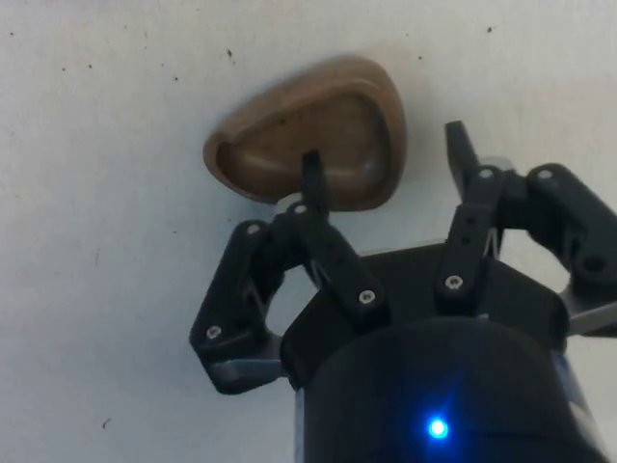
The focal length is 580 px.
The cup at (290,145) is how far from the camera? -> approx. 28.9 centimeters
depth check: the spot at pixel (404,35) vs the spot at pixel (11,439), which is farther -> the spot at pixel (11,439)
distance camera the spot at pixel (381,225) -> approx. 33.3 centimeters
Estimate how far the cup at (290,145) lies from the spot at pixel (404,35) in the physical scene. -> approx. 7.3 centimeters
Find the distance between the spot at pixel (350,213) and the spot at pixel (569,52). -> approx. 13.2 centimeters
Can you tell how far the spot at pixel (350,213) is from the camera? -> approx. 32.7 centimeters
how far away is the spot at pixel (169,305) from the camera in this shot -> approx. 37.3 centimeters
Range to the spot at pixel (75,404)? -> approx. 44.0 centimeters
